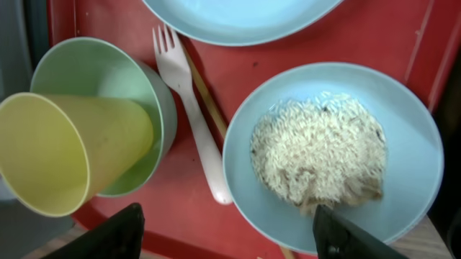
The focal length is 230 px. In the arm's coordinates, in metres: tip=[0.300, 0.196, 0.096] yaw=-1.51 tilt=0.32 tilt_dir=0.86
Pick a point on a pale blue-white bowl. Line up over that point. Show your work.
Pale blue-white bowl: at (387, 216)
Going straight down, the gripper lands at: (256, 149)
Offset right in the picture ≈ 0.086 m
Offset up in the picture ≈ -0.029 m
Picture right, in the arm's axes = (cos(yaw), sin(yaw)) = (cos(-1.51), sin(-1.51)) = (0.061, -0.998)
Picture up, in the arm's axes = (-sin(yaw), cos(yaw)) = (0.998, 0.061)
Move = offset right * picture right + offset up * picture up = 0.086 * (0.061, -0.998) + (-0.029) * (0.998, 0.061) = (-0.024, -0.088) m
Target = tip + move = (0.300, 0.196) + (-0.024, -0.088) = (0.276, 0.108) m
Distance to move = sqrt((-0.024)^2 + (-0.088)^2) = 0.091 m
Lined up already (within 0.02 m)? 0.091 >= 0.02, so no
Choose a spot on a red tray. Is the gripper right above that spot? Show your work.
Red tray: at (396, 36)
Going straight down, the gripper lands at: (256, 149)
Offset right in the picture ≈ 0.089 m
Offset up in the picture ≈ 0.082 m
Picture right, in the arm's axes = (cos(yaw), sin(yaw)) = (cos(-1.51), sin(-1.51)) = (0.061, -0.998)
Picture up, in the arm's axes = (-sin(yaw), cos(yaw)) = (0.998, 0.061)
Move = offset right * picture right + offset up * picture up = 0.089 * (0.061, -0.998) + 0.082 * (0.998, 0.061) = (0.087, -0.084) m
Target = tip + move = (0.300, 0.196) + (0.087, -0.084) = (0.387, 0.112) m
Distance to move = sqrt(0.087^2 + (-0.084)^2) = 0.121 m
Lined up (within 0.02 m)? 0.121 >= 0.02, so no
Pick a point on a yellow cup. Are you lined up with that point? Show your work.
Yellow cup: at (48, 126)
Going straight down, the gripper lands at: (256, 149)
Offset right in the picture ≈ -0.133 m
Offset up in the picture ≈ 0.023 m
Picture right, in the arm's axes = (cos(yaw), sin(yaw)) = (cos(-1.51), sin(-1.51)) = (0.061, -0.998)
Picture up, in the arm's axes = (-sin(yaw), cos(yaw)) = (0.998, 0.061)
Move = offset right * picture right + offset up * picture up = -0.133 * (0.061, -0.998) + 0.023 * (0.998, 0.061) = (0.015, 0.134) m
Target = tip + move = (0.300, 0.196) + (0.015, 0.134) = (0.315, 0.330) m
Distance to move = sqrt(0.015^2 + 0.134^2) = 0.135 m
Lined up (within 0.02 m)? 0.135 >= 0.02, so no
